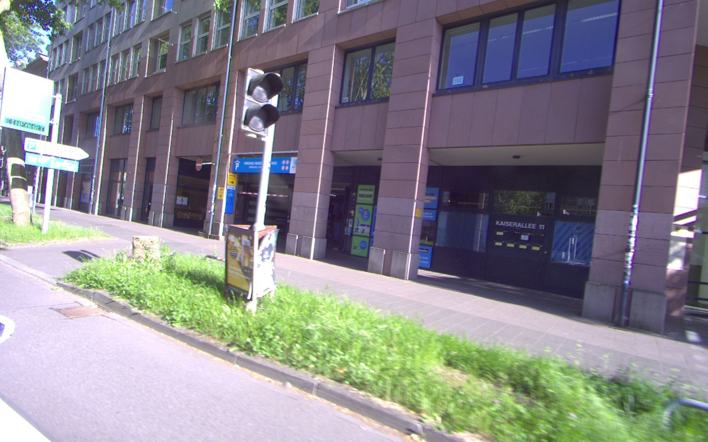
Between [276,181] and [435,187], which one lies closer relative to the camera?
[435,187]

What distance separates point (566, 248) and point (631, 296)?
3528mm

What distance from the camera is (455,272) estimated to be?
12593 millimetres

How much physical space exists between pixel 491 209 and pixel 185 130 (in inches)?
625

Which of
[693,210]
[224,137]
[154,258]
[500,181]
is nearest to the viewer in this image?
[154,258]

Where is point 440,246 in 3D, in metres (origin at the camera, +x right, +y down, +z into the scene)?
(3.03, 0.54, 13.05)

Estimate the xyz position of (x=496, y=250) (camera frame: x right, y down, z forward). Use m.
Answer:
(4.58, 0.61, 11.82)

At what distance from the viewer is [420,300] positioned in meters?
7.84

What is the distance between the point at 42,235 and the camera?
31.7 ft

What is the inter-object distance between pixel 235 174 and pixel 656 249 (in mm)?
14831

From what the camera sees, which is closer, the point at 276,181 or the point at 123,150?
the point at 276,181

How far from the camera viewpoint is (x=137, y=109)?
21938 mm

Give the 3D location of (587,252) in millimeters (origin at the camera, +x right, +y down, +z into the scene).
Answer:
(6598, 600, 10352)

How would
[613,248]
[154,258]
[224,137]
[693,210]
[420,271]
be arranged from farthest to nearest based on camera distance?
[224,137]
[420,271]
[693,210]
[613,248]
[154,258]

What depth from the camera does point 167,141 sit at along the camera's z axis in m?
19.5

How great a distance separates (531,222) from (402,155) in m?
4.54

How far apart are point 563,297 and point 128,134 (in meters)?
25.7

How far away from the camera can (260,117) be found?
464cm

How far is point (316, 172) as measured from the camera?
501 inches

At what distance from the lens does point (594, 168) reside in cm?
1032

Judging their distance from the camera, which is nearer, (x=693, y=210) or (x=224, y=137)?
(x=693, y=210)

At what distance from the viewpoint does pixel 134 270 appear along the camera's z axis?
5.43 meters

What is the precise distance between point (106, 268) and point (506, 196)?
36.0ft
